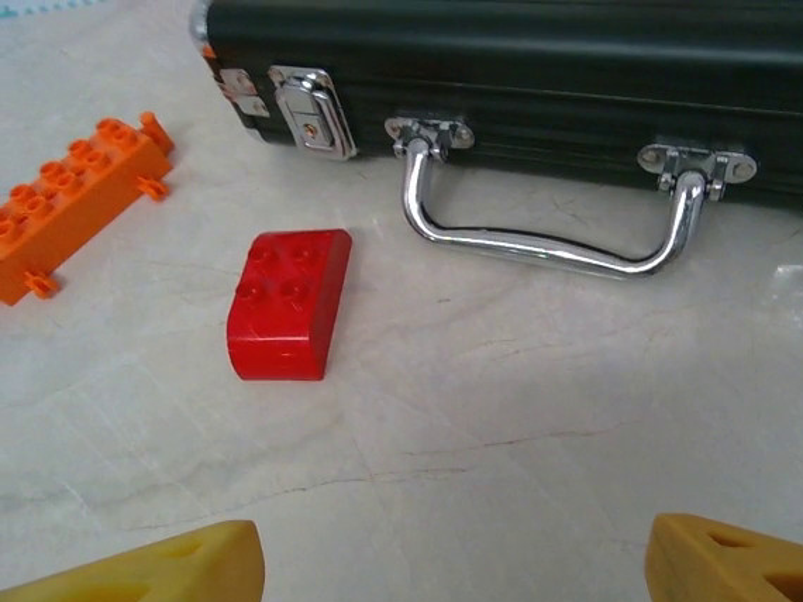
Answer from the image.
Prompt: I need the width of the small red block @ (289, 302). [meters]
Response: 0.035

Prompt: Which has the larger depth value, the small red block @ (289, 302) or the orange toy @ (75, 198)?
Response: orange toy

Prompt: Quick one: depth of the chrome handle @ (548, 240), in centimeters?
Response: 19.4

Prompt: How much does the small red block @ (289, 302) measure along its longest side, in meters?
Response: 0.057

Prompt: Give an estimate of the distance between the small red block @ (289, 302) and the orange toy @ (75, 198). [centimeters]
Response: 13.3

